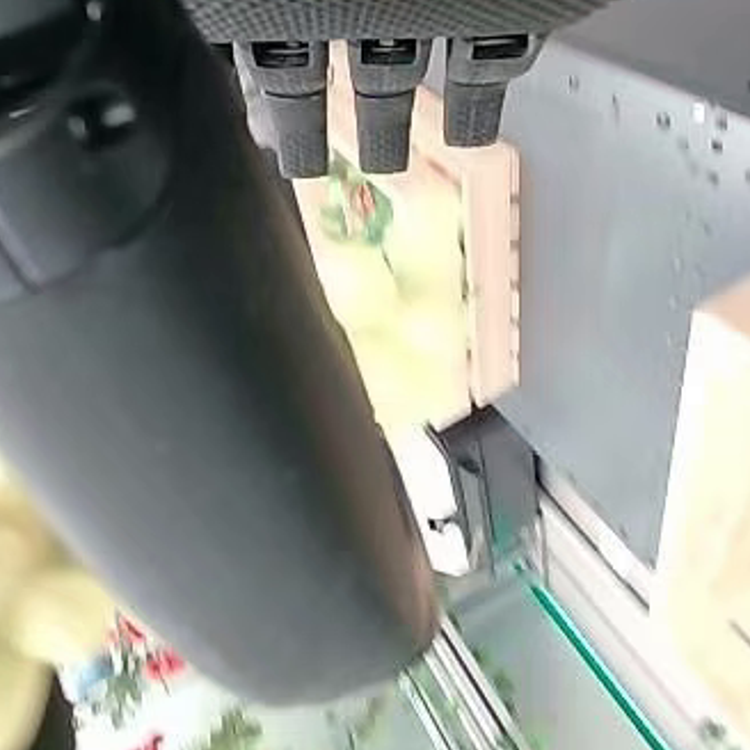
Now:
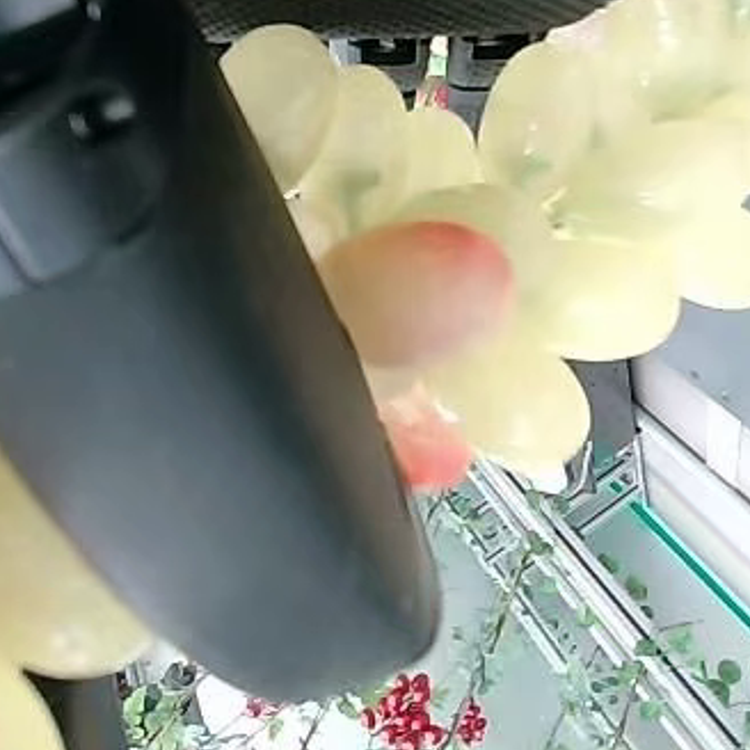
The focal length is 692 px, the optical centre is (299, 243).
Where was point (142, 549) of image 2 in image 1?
on the gripper
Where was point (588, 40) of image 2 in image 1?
hidden
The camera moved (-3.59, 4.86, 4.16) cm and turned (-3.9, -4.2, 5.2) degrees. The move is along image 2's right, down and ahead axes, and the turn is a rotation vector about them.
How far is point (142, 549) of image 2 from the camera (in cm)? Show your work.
Same point in image 1: it moves with the camera, so can't triangulate
Depth ≈ 6.5 cm
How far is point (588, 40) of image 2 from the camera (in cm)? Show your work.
Same point in image 1: hidden, so can't triangulate
Depth ≈ 10.4 cm
